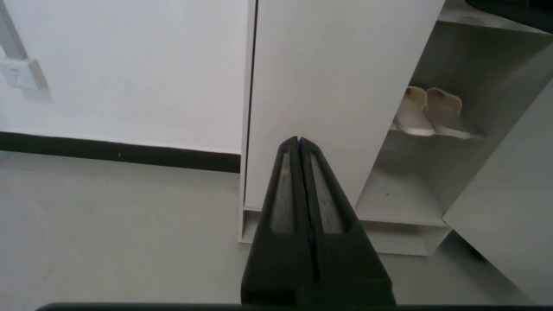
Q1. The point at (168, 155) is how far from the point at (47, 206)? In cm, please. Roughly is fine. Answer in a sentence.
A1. The distance of the point at (47, 206) from the point at (168, 155) is about 32 cm.

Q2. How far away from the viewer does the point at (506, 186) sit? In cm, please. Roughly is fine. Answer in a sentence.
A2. Measured from the camera, the point at (506, 186) is 51 cm away.

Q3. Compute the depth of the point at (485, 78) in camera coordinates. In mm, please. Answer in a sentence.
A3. Along the camera's viewing axis, the point at (485, 78) is 579 mm out.

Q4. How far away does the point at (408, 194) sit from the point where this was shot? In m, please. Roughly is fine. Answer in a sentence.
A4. Looking through the camera, the point at (408, 194) is about 0.70 m away.

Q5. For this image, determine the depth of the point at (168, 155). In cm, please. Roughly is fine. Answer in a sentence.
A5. The depth of the point at (168, 155) is 84 cm.

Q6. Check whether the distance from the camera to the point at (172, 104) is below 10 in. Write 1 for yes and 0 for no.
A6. 0

